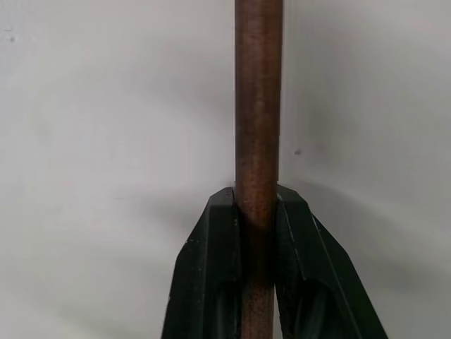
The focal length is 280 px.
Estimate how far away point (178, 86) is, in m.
0.10
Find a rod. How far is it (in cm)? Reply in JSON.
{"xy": [257, 17], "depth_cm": 6.8}
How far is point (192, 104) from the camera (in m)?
0.10
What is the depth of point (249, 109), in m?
0.07
